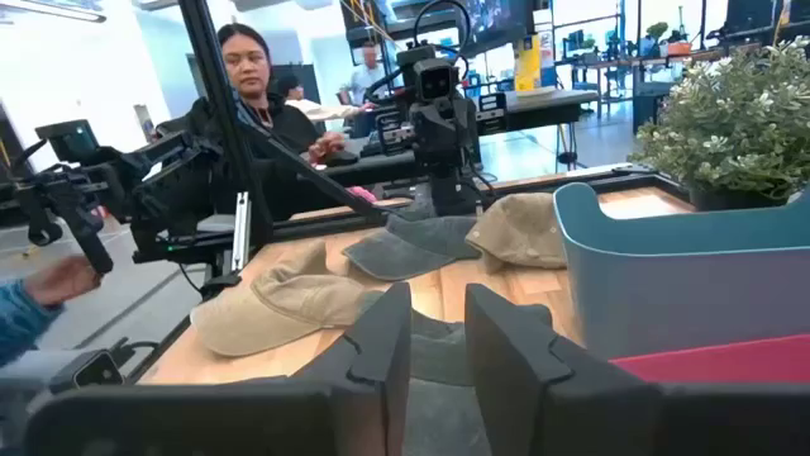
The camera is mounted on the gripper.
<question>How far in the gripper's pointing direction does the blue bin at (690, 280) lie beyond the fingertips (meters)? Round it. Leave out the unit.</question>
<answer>0.13</answer>
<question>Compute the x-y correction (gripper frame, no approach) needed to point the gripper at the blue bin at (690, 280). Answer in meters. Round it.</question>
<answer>right 0.17 / down 0.06</answer>
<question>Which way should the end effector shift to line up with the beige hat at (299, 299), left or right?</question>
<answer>left</answer>
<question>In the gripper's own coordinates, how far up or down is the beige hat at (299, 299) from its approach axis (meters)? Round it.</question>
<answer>down 0.19</answer>
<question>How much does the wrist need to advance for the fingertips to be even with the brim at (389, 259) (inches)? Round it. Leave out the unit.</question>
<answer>16</answer>
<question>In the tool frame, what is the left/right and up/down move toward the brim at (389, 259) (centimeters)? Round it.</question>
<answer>left 3 / down 18</answer>
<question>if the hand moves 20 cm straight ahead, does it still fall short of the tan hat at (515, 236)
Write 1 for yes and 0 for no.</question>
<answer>1</answer>
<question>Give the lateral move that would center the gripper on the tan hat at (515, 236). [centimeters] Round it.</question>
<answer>right 13</answer>
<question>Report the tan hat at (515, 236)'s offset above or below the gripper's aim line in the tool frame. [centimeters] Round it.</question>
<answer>down 13</answer>
